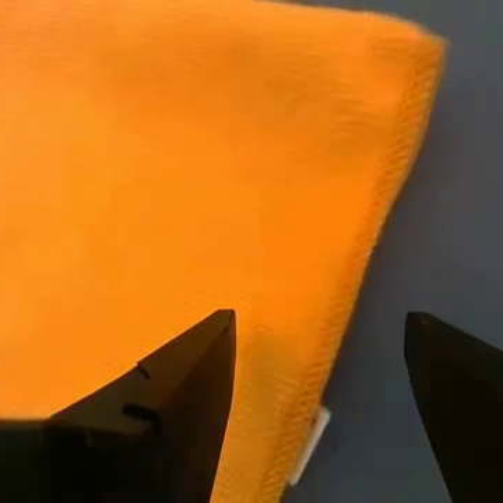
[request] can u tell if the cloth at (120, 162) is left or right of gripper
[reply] I'd say left.
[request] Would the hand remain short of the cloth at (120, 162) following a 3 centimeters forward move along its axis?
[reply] yes
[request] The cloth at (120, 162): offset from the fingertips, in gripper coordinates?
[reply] You'd move 6.3 centimeters left, 3.1 centimeters up and 5.7 centimeters forward.
